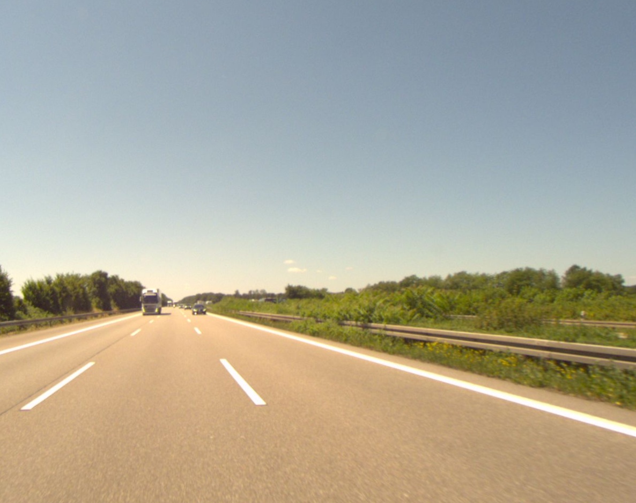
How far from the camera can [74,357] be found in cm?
1394

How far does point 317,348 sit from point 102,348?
26.2ft

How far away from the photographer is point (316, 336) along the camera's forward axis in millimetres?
20784

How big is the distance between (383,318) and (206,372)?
656cm

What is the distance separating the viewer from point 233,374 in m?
10.6

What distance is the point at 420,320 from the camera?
16.7 m

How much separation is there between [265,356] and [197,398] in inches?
258

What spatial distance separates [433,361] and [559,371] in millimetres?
3145

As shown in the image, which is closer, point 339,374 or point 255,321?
point 339,374

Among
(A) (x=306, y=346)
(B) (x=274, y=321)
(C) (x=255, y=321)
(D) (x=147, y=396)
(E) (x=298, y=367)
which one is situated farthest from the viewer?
(C) (x=255, y=321)

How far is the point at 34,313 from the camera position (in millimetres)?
38462

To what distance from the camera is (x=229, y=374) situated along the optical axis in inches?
422

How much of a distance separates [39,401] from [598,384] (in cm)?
897

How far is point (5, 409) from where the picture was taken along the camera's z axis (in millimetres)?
6662

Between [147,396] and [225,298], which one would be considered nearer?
[147,396]

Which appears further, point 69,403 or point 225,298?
point 225,298

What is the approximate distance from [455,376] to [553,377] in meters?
1.96

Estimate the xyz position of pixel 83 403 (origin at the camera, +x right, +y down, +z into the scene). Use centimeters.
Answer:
(-390, 251, 728)

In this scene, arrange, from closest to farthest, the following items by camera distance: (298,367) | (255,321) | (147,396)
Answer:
1. (147,396)
2. (298,367)
3. (255,321)

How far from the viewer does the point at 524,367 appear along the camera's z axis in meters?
10.3

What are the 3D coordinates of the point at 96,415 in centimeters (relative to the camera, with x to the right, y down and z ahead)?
(-326, 241, 649)

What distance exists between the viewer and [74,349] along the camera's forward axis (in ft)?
53.7

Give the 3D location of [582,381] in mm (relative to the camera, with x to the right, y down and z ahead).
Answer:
(3798, 2057, 8798)
